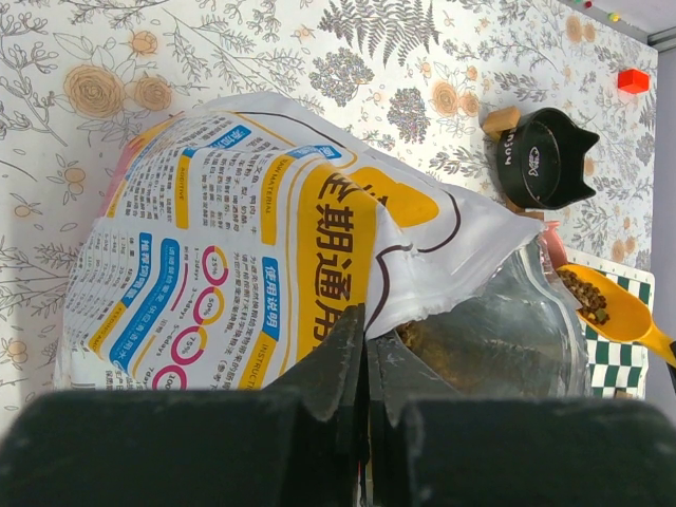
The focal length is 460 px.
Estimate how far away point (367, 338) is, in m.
0.117
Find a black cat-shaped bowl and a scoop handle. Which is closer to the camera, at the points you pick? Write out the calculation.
Black cat-shaped bowl: pixel (544, 147), depth ≈ 59.6 cm
Scoop handle: pixel (656, 340), depth ≈ 50.3 cm
Compare the depths: 50.3 < 59.6
Closer: scoop handle
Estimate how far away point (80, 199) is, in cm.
34.0
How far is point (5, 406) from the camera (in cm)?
32.0
